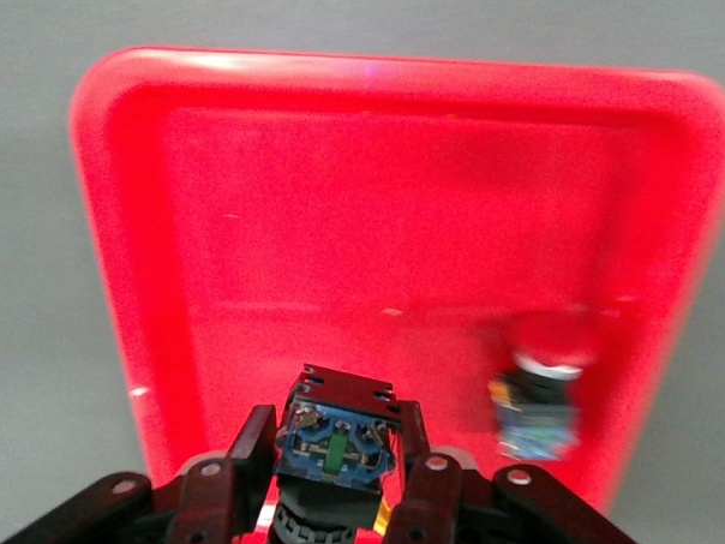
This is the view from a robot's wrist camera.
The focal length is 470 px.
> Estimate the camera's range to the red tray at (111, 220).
20.5 cm
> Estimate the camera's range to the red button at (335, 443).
13.1 cm
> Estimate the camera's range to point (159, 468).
27.0 cm
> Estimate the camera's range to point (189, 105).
20.0 cm
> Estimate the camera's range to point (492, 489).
11.1 cm
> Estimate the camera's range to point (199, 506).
9.8 cm
